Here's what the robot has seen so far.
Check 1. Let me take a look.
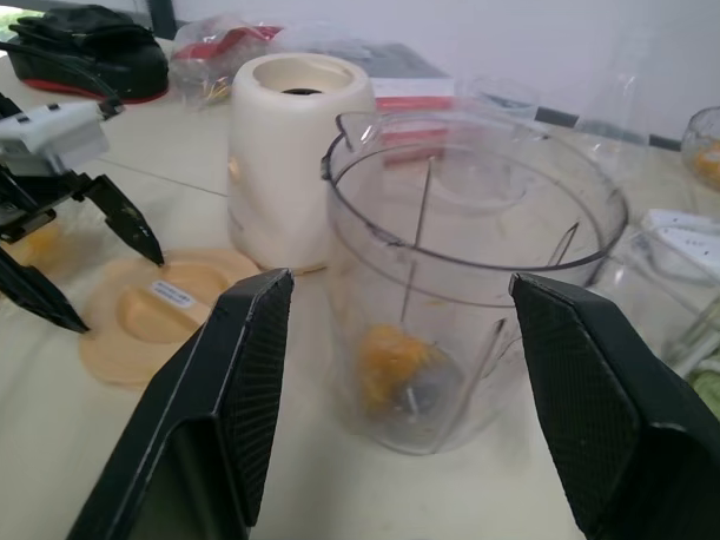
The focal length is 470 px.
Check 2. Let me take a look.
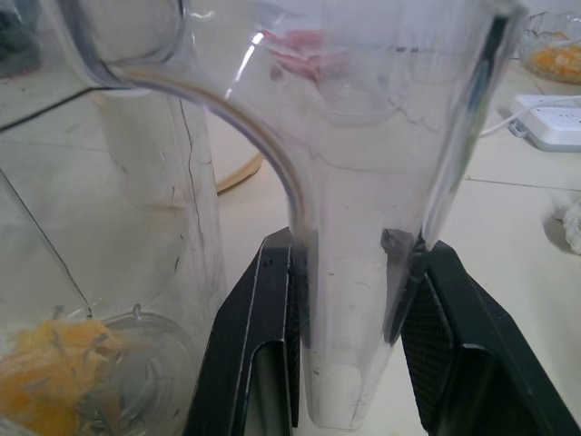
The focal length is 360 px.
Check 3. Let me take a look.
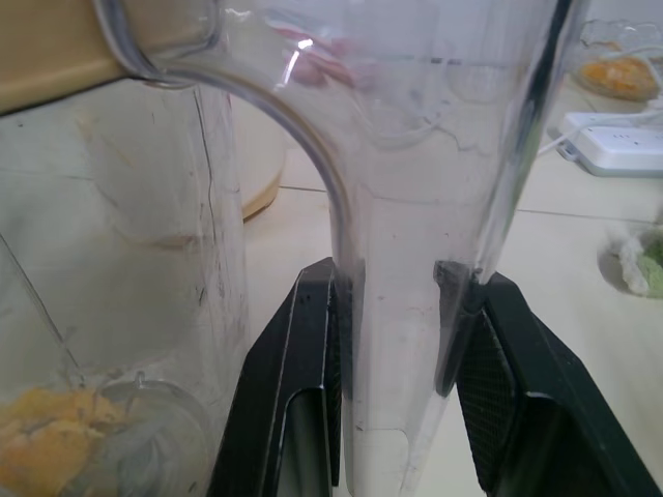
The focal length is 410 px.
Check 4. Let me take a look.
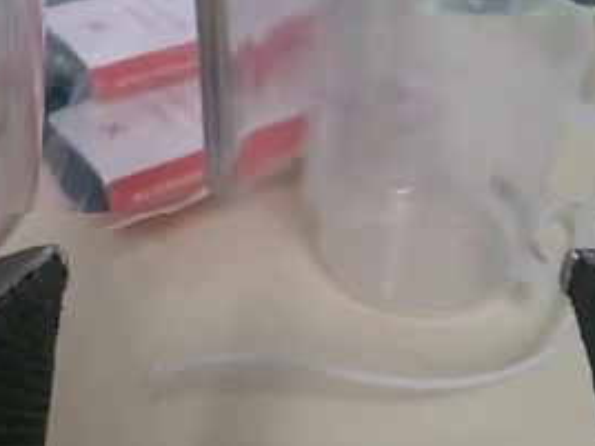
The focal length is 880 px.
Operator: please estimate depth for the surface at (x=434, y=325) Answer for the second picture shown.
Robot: 6.3 centimeters.
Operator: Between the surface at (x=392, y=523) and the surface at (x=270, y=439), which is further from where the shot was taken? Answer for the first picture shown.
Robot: The surface at (x=392, y=523).
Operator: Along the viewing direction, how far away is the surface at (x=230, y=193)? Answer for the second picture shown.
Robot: 24.7 centimeters.
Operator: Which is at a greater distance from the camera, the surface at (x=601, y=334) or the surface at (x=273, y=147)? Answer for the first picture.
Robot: The surface at (x=273, y=147).
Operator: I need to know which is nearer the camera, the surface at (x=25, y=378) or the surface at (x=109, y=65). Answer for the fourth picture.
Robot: The surface at (x=25, y=378).
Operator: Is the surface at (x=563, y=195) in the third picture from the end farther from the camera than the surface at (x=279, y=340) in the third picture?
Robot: Yes.
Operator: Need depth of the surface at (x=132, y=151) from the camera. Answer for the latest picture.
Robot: 37.1 centimeters.
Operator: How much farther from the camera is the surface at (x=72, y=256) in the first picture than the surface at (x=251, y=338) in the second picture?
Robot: 33.3 centimeters.
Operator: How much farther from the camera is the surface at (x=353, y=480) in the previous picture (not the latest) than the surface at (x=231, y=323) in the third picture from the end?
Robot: 4.1 centimeters.
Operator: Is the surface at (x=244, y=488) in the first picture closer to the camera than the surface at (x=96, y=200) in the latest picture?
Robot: Yes.
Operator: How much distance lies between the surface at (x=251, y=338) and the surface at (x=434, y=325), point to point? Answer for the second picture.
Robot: 3.3 centimeters.
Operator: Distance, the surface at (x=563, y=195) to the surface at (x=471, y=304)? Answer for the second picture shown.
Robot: 30.9 centimeters.
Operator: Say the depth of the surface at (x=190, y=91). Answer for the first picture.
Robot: 62.2 centimeters.
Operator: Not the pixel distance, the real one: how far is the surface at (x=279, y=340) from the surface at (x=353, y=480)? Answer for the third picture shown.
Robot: 5.9 centimeters.
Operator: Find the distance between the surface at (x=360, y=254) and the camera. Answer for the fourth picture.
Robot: 35.8 centimeters.
